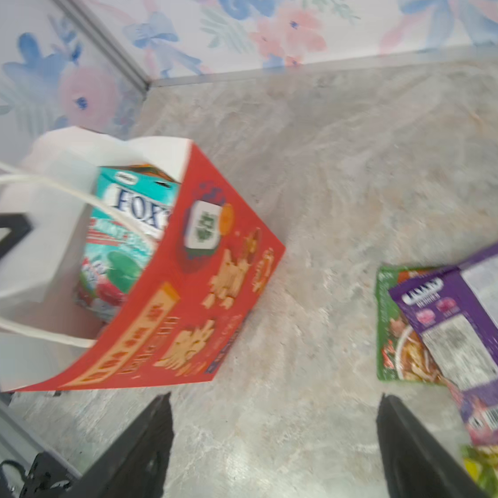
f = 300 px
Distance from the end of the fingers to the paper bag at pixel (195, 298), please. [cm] 17.6 centimeters
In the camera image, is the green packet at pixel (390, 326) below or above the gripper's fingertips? above
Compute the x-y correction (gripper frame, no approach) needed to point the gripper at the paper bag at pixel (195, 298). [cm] left: 6.6 centimeters and down: 6.9 centimeters
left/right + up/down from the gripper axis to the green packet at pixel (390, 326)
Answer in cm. right: 13.6 centimeters and down: 15.0 centimeters
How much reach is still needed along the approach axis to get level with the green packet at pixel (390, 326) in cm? 20.4 centimeters
